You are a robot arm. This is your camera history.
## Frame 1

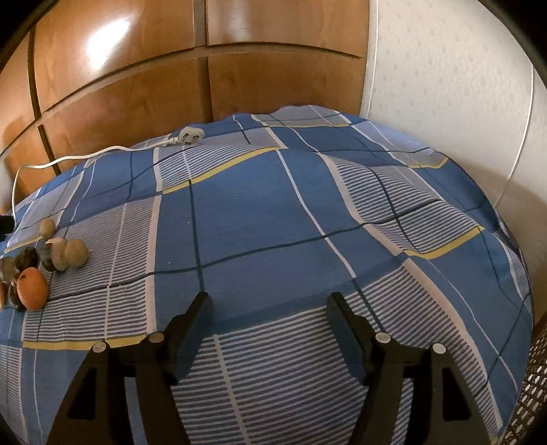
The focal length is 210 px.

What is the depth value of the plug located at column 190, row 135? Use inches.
About 10.4 inches
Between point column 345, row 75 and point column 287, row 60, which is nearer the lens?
Point column 287, row 60
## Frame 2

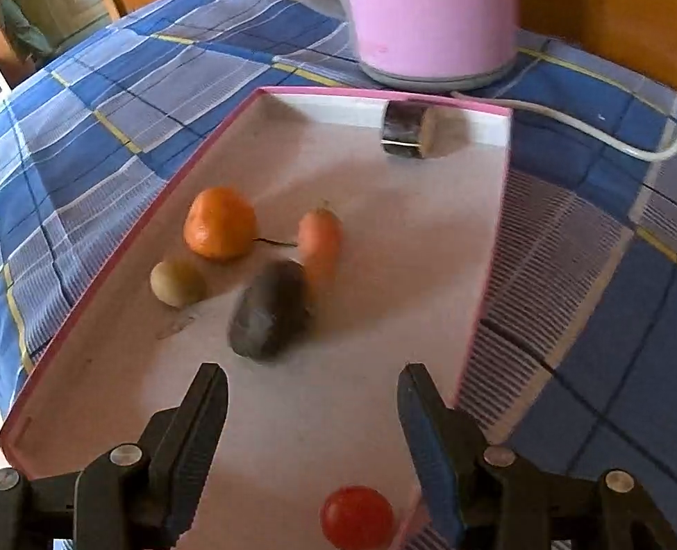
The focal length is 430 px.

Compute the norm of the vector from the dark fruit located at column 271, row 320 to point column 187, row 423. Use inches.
About 3.6 inches
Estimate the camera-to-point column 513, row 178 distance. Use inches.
About 9.5 inches
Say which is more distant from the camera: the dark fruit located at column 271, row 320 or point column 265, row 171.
Point column 265, row 171
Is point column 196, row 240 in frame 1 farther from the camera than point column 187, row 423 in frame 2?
Yes
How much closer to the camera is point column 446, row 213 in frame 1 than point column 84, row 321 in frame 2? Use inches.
2.1 inches
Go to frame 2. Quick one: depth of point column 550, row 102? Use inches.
About 11.0 inches
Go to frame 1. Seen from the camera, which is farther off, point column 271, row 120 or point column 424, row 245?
Point column 271, row 120
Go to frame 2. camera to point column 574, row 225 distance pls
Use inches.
About 8.3 inches
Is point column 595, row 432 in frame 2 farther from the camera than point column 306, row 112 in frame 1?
No
